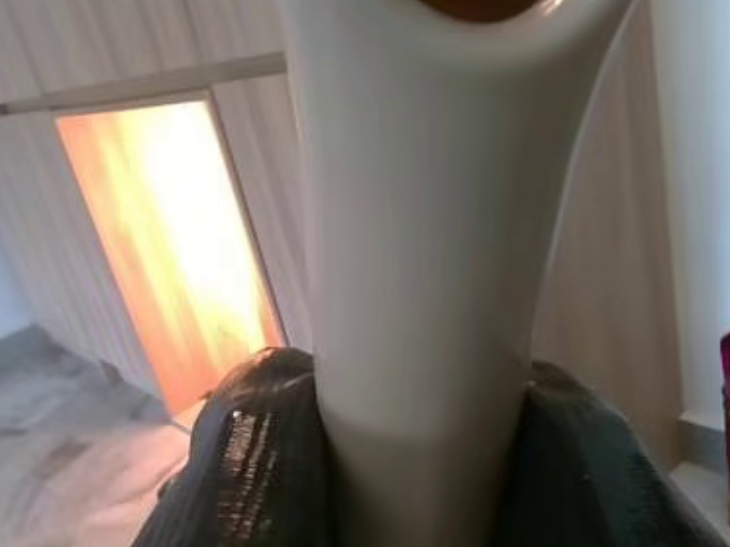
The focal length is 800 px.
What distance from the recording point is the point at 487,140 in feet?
0.20

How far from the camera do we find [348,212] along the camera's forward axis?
0.07 metres

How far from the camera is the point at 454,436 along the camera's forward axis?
74 millimetres

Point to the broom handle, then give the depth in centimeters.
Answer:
[430, 253], 6.5 centimeters

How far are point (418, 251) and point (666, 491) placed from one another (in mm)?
31

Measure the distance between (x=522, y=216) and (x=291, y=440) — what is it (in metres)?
0.03

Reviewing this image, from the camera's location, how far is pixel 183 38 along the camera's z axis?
3.640 feet

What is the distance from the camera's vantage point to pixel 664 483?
7.1 centimetres

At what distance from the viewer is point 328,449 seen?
0.08 metres

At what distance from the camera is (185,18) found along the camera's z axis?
108.5cm

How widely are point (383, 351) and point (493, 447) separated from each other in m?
0.02

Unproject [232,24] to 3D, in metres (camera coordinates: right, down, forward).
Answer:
(-0.165, -0.309, 1.015)

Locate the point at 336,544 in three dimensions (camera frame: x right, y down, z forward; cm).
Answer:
(-0.3, 2.7, 7.9)

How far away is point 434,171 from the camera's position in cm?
6.2
